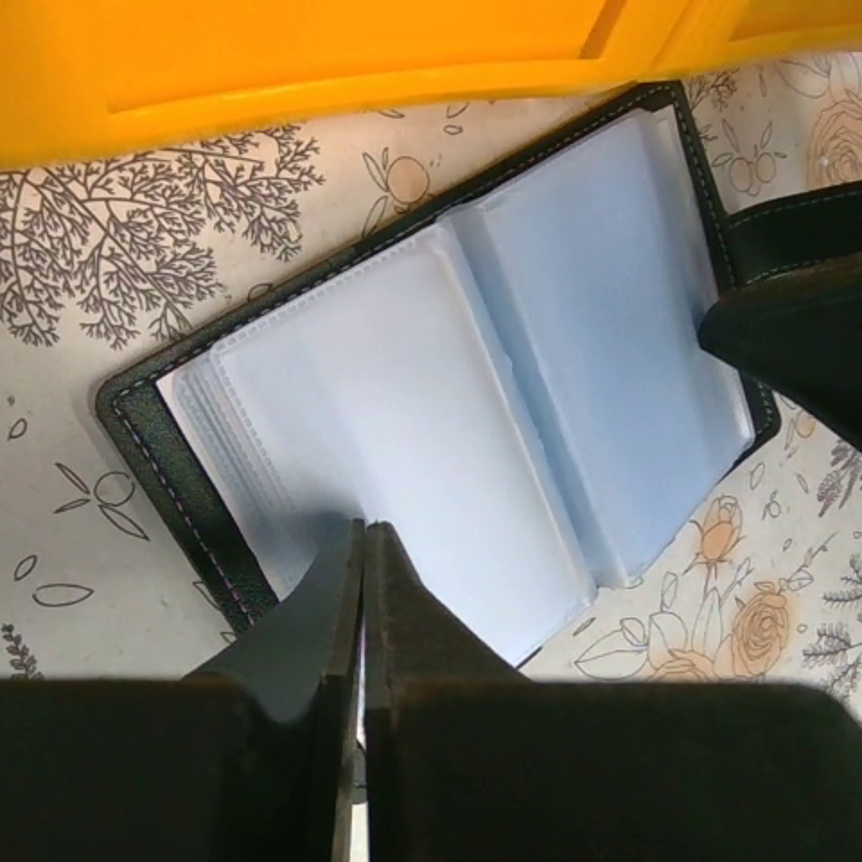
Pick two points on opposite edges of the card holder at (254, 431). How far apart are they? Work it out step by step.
True size ≈ 10.1 cm
Opposite edges: (379, 232), (584, 603)
Apparent size = √((584 - 379)² + (603 - 232)²) = 424 px
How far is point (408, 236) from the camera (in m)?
0.16
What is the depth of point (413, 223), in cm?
16.4
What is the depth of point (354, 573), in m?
0.11
